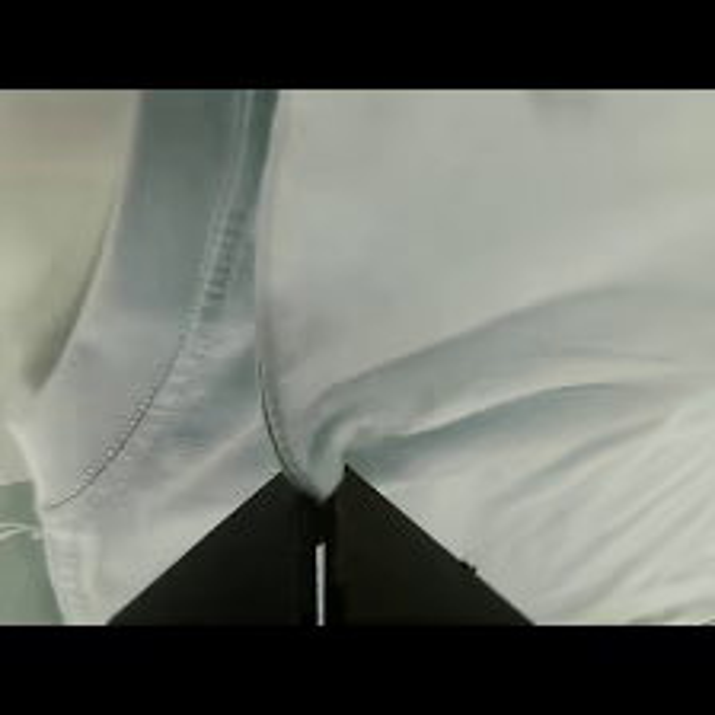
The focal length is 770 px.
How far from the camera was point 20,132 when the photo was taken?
0.474 feet

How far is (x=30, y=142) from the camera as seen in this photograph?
14.6 cm

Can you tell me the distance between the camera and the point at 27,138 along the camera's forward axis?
0.478 ft
